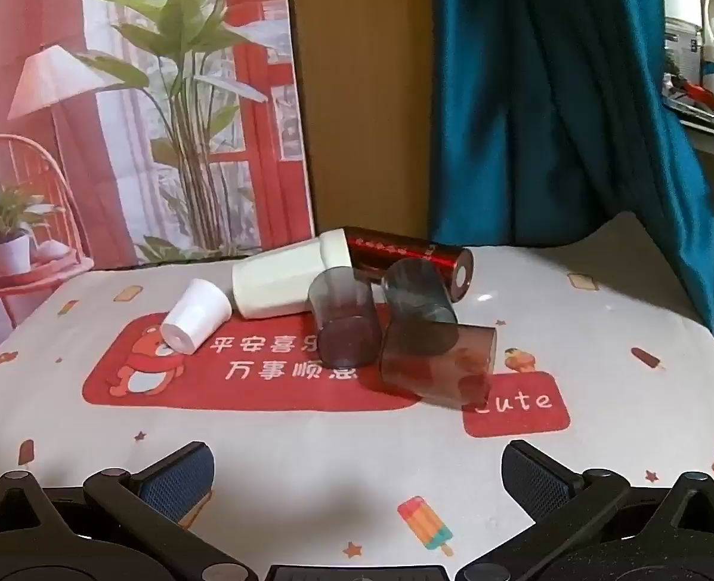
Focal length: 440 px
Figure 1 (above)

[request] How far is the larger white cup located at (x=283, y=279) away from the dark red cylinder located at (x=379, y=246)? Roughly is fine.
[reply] 5 inches.
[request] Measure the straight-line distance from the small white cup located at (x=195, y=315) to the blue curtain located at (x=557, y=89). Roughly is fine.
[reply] 20 inches.
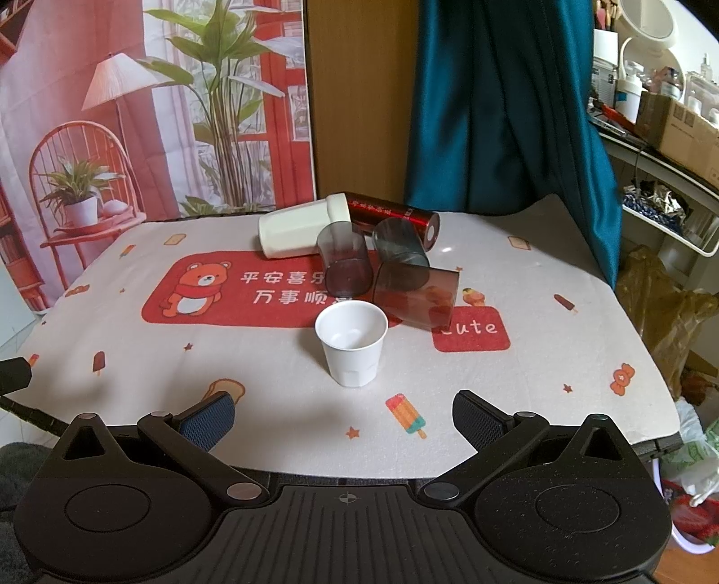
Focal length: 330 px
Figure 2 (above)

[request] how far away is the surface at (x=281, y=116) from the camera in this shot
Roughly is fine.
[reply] 27 inches.
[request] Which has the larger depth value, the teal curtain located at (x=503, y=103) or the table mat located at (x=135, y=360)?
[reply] The teal curtain.
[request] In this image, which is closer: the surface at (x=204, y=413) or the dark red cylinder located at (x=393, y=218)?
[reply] The surface at (x=204, y=413).
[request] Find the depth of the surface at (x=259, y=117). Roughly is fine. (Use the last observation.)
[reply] 27 inches.
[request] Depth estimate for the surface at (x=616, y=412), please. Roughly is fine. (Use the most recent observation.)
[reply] 11 inches.
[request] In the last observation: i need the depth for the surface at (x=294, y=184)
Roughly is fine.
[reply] 32 inches.
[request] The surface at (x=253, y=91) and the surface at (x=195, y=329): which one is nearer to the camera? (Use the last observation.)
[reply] The surface at (x=195, y=329).
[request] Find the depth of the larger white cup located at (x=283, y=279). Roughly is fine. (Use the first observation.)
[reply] 19 inches.
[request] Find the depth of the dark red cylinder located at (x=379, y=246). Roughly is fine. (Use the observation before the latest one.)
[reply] 21 inches.
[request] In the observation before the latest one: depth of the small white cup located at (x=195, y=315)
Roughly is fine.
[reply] 18 inches.
